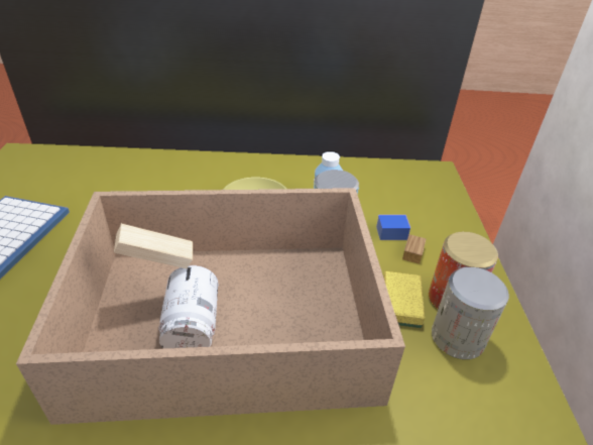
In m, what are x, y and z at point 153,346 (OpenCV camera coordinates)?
(-0.193, 0.167, 0.623)

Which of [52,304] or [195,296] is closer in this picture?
[52,304]

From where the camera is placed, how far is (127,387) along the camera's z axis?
0.504 meters

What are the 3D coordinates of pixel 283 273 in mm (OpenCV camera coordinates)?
(-20, 82, 739)

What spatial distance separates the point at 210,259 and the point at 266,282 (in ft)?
0.347

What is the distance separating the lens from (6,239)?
29.76 inches

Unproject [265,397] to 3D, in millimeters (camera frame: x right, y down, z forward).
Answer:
(-36, 203, 538)

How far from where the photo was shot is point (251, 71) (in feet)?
3.352

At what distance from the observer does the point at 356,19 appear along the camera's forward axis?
0.951m

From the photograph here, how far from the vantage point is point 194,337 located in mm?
583

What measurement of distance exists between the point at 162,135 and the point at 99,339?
623mm

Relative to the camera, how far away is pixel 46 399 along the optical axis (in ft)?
1.657

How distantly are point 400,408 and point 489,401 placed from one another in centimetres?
11.6

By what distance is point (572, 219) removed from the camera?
34.35 inches

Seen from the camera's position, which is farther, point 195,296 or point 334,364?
point 195,296

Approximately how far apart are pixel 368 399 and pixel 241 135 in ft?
2.427

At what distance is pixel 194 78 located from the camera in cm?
103.4

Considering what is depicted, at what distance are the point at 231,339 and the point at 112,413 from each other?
0.171m

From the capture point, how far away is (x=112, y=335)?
63.4cm

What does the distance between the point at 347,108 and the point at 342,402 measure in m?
0.709
